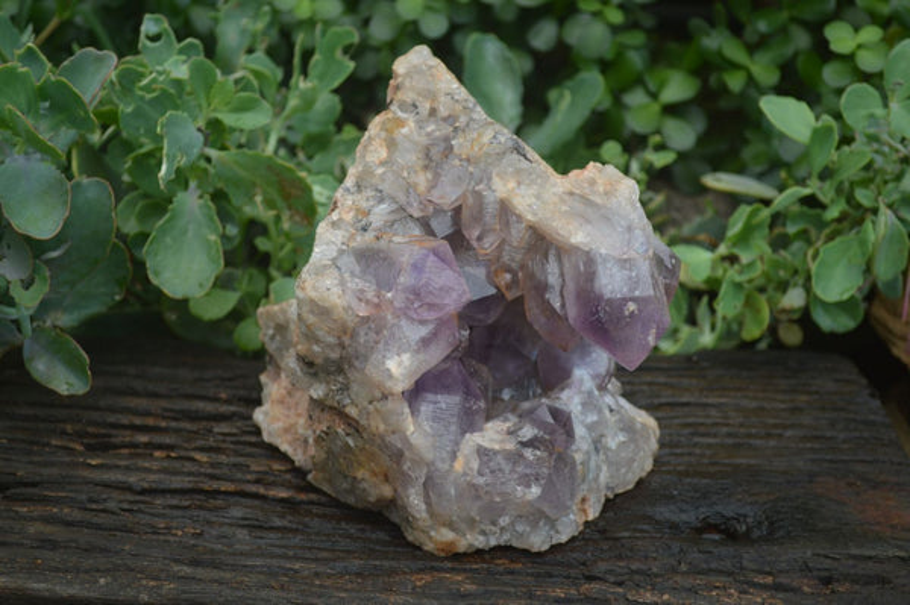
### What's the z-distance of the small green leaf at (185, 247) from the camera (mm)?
655 mm

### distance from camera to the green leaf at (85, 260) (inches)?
26.1 in

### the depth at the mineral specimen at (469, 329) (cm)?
61.8 cm

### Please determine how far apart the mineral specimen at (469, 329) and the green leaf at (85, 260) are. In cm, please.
16.0 cm

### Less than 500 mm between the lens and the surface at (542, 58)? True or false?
false

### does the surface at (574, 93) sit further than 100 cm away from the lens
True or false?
false

